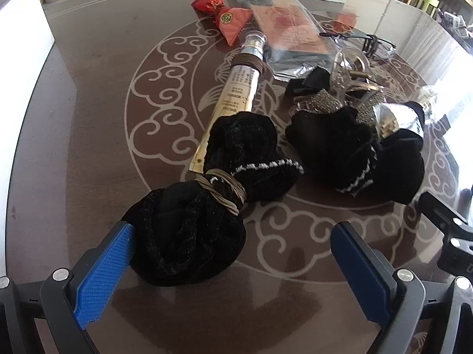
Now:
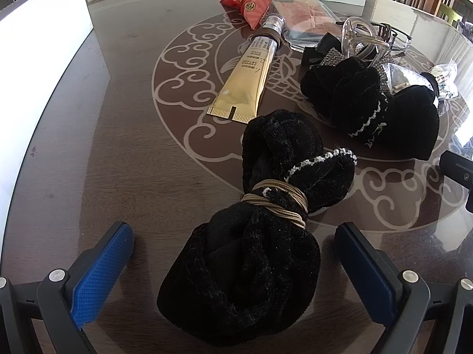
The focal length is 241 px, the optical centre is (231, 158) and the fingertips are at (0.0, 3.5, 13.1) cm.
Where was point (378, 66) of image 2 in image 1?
[367, 109]
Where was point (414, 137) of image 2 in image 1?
[398, 190]
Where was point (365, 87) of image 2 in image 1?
[356, 148]
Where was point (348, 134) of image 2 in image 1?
[334, 188]
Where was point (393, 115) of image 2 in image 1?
[381, 170]
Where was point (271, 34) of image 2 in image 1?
[252, 62]
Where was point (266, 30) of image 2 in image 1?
[246, 57]
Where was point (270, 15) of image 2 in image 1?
[250, 32]
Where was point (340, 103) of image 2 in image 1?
[328, 164]
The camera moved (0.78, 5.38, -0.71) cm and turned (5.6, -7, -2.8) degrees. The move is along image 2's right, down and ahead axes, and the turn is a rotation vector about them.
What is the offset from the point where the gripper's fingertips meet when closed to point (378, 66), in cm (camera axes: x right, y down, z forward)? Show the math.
Match in image 1: (367, 109)
Lens distortion: too large to triangulate
Depth ≈ 15.4 cm
Right of the camera ≈ 11.5 cm
Down from the camera ≈ -7.2 cm
From the fingertips = (right, down, depth) − fingertips = (11.5, -7.2, 15.4) − (0.0, 3.5, 13.1) = (11.5, -10.7, 2.3) cm
Is that point where the fingertips would close? no
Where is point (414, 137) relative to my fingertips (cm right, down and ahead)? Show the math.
Match in image 1: (398, 190)
Lens distortion: too large to triangulate
Depth ≈ 12.6 cm
Right of the camera ≈ 12.1 cm
Down from the camera ≈ -1.4 cm
From the fingertips = (right, down, depth) − fingertips = (12.1, -1.4, 12.6) − (0.0, 3.5, 13.1) = (12.1, -4.9, -0.5) cm
Is that point where the fingertips would close? no
